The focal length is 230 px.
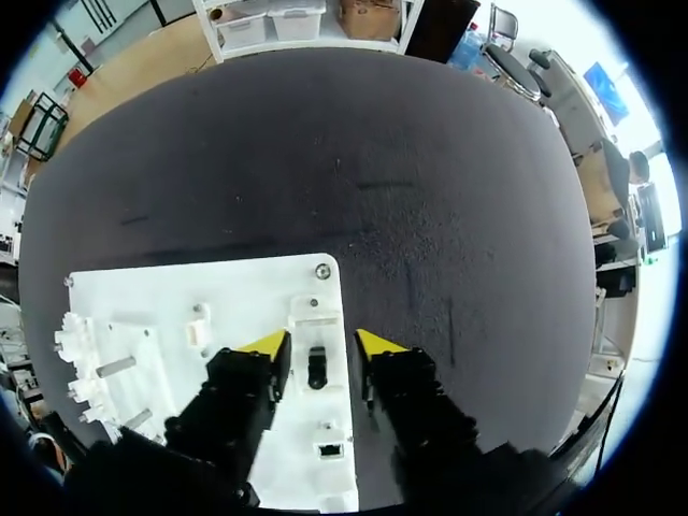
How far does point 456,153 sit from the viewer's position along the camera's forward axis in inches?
6.55

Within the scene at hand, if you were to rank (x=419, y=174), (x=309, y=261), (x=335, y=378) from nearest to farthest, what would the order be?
1. (x=335, y=378)
2. (x=309, y=261)
3. (x=419, y=174)

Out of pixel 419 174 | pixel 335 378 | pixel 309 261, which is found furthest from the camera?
pixel 419 174

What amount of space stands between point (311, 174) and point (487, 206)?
0.496 feet

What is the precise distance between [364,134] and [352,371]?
17.5cm

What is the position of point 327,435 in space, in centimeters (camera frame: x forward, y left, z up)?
(11.6, 0.3, -12.5)

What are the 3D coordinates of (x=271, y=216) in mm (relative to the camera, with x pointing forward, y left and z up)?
(149, 40, 23)

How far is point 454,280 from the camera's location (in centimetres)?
15.2

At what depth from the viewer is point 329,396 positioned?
5.04 inches

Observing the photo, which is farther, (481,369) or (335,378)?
(481,369)

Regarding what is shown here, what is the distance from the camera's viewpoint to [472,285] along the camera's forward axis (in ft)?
0.501

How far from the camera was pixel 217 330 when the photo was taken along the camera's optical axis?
0.129 meters

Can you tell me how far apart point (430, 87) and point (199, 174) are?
0.777 feet

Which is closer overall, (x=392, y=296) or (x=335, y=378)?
(x=335, y=378)

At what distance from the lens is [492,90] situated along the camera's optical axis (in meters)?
0.190

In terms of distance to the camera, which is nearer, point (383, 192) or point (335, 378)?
point (335, 378)

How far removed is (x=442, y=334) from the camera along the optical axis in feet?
0.481

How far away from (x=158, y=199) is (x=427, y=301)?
0.224 m

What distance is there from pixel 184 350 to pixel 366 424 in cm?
14.4

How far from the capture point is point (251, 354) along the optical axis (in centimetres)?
8.0

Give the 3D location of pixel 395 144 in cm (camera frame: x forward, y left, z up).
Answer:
(16.2, -5.0, 8.5)

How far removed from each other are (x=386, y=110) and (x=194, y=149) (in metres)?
0.167

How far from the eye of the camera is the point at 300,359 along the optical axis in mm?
112
